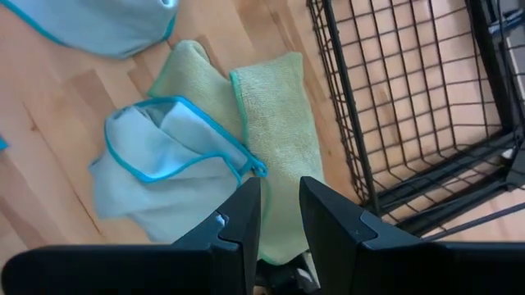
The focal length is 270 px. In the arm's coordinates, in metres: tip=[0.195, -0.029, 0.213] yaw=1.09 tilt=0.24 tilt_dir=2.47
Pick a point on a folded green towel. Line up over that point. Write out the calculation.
Folded green towel: at (275, 123)
Spot straight below the gripper: (264, 145)
Gap right in the image ≈ 0.011 m
Gap up in the image ≈ 0.022 m
Image right, in the arm's axes = (cos(yaw), sin(yaw)) = (cos(1.09), sin(1.09)) = (0.462, 0.887)
Image up, in the arm's axes = (-sin(yaw), cos(yaw)) = (-0.887, 0.462)
Move = gap right × image right + gap up × image up = 0.011 × (0.462, 0.887) + 0.022 × (-0.887, 0.462) = (-0.014, 0.020) m
Goal = tip + move = (0.195, -0.029) + (-0.014, 0.020) = (0.181, -0.009) m
Distance to move = √((-0.014)² + 0.020²) = 0.024 m
Lined up before moving (within 0.02 m)? 0.024 ≥ 0.02, so no
